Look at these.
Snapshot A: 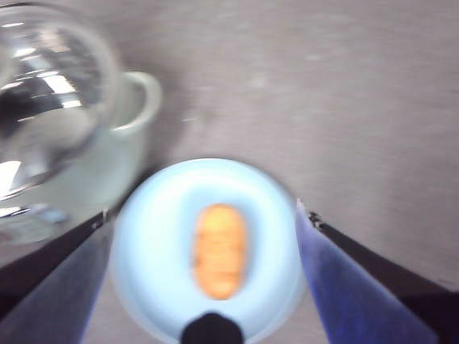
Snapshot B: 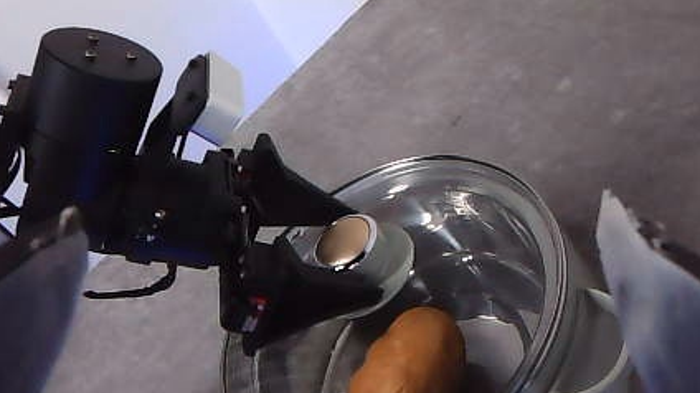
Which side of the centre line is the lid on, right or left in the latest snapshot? Right
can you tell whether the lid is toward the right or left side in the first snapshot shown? Left
